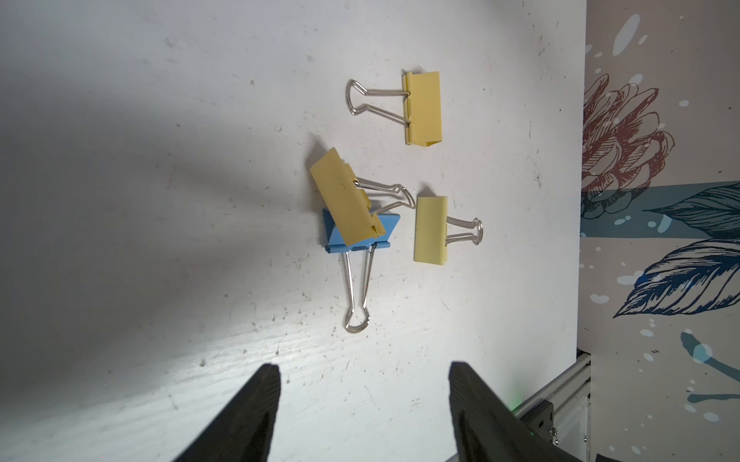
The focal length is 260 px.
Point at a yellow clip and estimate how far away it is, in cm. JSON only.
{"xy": [348, 201], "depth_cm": 14.4}
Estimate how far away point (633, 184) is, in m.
0.479
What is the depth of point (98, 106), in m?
0.106
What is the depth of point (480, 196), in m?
0.277
